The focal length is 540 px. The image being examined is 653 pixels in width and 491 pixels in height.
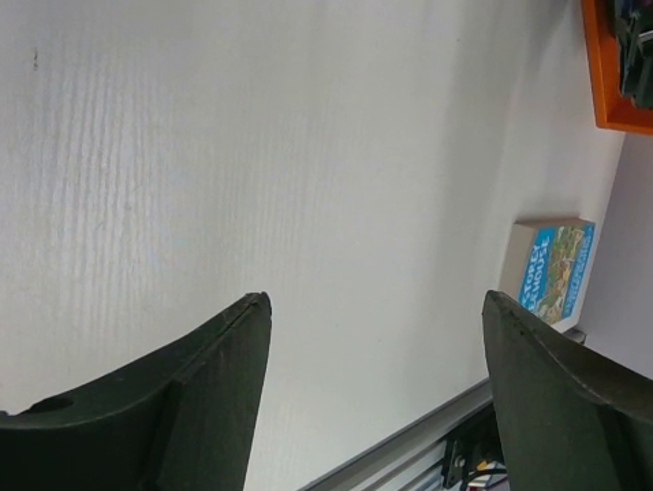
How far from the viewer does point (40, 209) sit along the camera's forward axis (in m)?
0.22

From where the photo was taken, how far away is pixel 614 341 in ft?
2.64

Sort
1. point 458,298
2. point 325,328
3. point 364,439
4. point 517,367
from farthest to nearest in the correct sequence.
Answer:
1. point 458,298
2. point 364,439
3. point 325,328
4. point 517,367

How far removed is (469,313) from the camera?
51.4cm

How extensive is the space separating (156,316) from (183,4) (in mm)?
144

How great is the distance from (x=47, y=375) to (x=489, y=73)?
367mm

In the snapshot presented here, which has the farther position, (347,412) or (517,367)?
(347,412)

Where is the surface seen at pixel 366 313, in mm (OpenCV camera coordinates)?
(30, 50, 392)

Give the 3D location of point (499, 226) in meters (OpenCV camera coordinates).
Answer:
(0.169, -0.019, 0.510)

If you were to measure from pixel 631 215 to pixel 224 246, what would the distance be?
27.35 inches

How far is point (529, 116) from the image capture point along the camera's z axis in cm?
49.2

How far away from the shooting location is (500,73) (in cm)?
43.3

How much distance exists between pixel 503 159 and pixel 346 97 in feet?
0.73

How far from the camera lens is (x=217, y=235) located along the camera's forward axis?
0.28m

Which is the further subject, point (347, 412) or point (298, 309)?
point (347, 412)

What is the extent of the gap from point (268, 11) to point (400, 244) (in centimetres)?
19.7

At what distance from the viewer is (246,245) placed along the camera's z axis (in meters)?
0.29

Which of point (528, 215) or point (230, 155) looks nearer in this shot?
point (230, 155)

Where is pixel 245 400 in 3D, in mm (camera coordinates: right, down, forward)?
(-18, 35, 124)

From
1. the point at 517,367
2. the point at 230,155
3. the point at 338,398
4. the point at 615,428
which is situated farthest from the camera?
the point at 338,398

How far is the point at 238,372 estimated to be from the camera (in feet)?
0.39

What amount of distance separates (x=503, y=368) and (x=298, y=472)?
0.31 metres

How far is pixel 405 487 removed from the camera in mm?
514
